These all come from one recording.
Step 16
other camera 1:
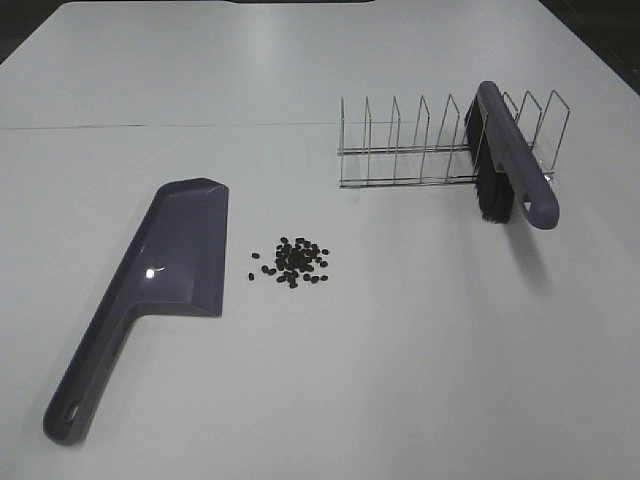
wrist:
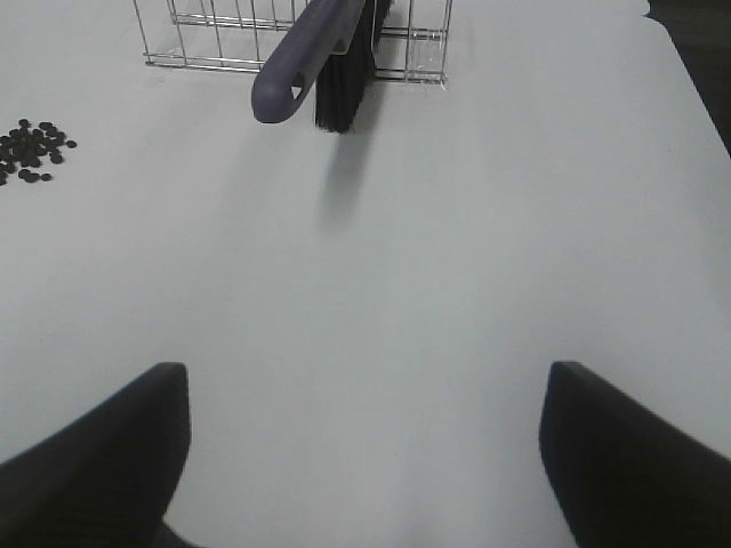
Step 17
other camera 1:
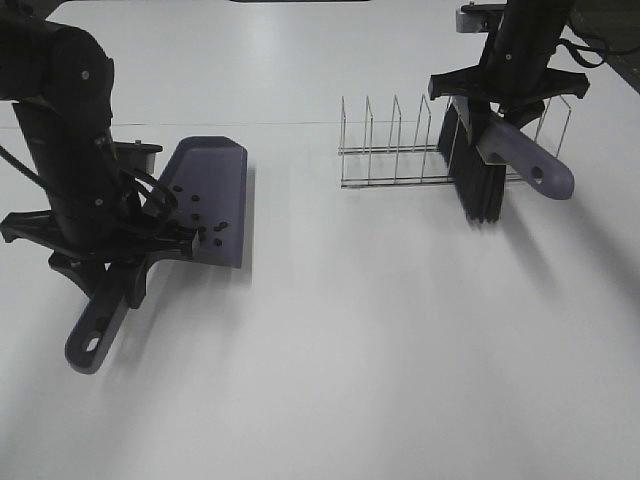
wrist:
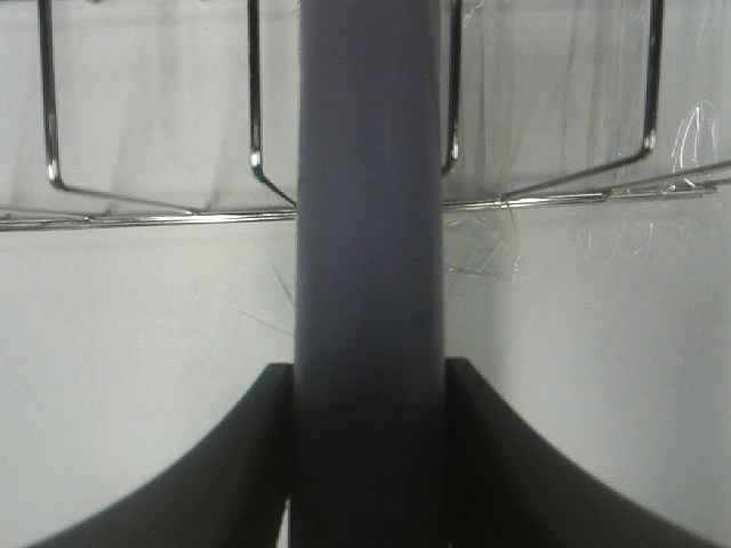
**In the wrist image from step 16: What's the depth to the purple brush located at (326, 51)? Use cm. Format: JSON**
{"result_cm": 40.0}

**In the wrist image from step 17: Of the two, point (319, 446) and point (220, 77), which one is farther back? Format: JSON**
{"result": "point (220, 77)"}

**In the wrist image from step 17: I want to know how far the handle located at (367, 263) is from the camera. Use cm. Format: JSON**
{"result_cm": 9.9}

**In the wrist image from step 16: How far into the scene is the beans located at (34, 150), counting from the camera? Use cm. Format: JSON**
{"result_cm": 48.4}

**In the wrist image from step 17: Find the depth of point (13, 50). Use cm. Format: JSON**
{"result_cm": 21.3}

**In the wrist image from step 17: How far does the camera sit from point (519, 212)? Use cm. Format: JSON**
{"result_cm": 22.0}

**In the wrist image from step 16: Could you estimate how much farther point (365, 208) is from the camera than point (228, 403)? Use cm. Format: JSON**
{"result_cm": 10.6}

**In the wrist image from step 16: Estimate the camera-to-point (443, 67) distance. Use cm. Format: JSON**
{"result_cm": 58.1}

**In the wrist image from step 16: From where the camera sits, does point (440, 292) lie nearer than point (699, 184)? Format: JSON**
{"result": true}

